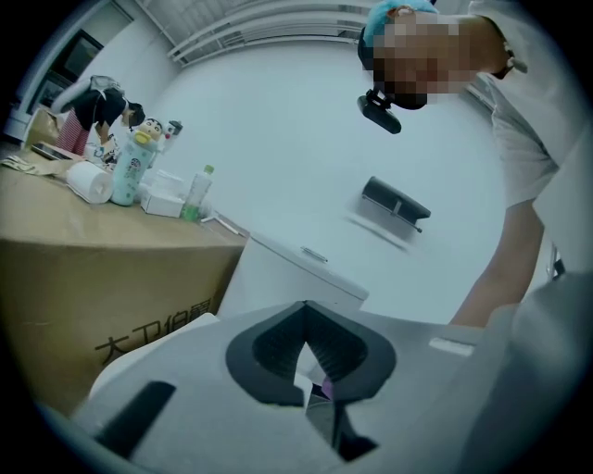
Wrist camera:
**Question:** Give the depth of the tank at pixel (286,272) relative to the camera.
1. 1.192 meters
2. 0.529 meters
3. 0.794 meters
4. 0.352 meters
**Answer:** 4

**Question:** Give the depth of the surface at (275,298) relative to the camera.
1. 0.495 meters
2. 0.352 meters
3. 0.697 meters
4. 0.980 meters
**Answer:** 2

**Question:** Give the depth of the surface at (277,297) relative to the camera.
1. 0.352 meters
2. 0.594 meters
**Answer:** 1

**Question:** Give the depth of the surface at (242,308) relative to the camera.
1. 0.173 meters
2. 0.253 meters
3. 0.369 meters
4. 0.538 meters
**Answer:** 3

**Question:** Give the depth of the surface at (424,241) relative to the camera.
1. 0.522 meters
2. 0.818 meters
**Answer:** 1

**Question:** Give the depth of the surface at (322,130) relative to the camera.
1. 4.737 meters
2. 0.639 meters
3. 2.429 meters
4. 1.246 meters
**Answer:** 2

